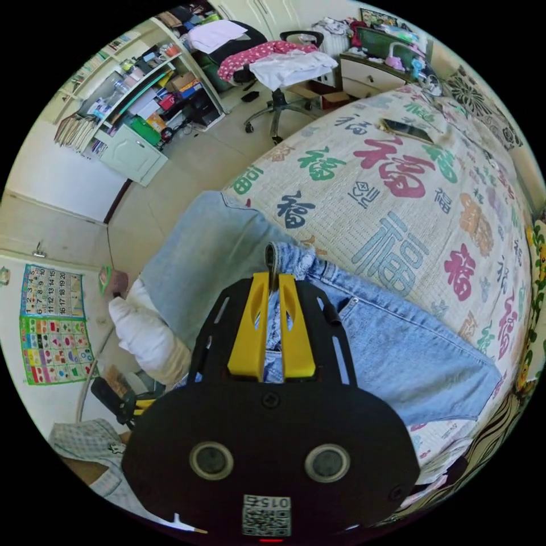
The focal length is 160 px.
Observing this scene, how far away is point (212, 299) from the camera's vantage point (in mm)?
264

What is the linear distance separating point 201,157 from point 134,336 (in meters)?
1.440

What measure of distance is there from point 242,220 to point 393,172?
14.81 inches

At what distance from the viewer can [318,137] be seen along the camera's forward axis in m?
0.327

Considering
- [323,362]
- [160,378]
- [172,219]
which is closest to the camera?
[323,362]

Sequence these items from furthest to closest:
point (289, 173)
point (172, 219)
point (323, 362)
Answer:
point (172, 219) → point (289, 173) → point (323, 362)

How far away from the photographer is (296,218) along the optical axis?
313mm

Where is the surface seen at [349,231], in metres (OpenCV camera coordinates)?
(0.150, -0.089, 0.284)

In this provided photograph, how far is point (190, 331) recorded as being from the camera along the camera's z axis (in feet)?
0.873

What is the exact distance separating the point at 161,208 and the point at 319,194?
4.519ft

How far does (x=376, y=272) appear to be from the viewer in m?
0.265

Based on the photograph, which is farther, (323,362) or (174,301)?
(174,301)

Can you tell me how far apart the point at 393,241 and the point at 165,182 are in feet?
5.629

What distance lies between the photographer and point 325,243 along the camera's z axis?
0.293 m

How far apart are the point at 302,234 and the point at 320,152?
23.4cm

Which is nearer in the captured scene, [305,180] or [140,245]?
[305,180]

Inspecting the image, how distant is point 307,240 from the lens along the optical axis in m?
0.302

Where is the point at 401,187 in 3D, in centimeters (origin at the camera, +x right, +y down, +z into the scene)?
(29.6, -20.3, 25.9)

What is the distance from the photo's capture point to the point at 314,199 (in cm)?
30.8

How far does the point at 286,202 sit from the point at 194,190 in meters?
1.054

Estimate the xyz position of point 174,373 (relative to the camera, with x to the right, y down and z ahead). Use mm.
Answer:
(-202, 199, 255)

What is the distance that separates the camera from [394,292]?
0.827ft

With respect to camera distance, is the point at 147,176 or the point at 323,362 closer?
the point at 323,362
